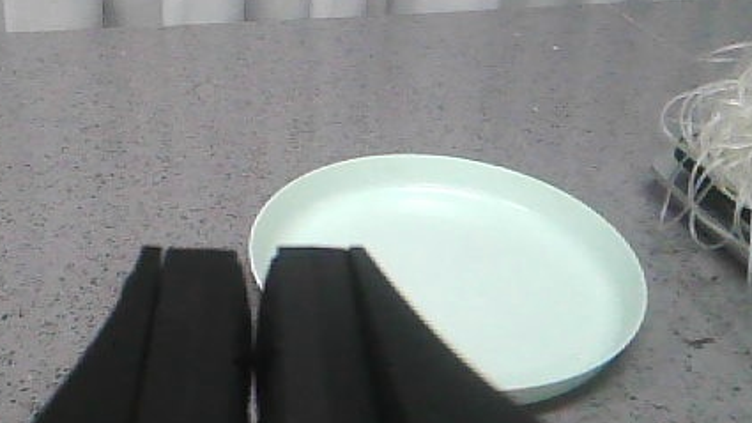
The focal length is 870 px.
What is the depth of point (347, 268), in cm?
11.1
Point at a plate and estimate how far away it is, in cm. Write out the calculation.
Position in the image: (510, 268)
Opposite edges: (292, 182), (631, 338)
Size in the image = √((631 - 292)² + (338 - 182)²) = 373 px
True size ≈ 18.9 cm
Depth = focal length × true size / size in the image = 870 × 18.9 / 373 = 44.1 cm
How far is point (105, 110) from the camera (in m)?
0.62
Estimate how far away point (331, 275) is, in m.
0.11
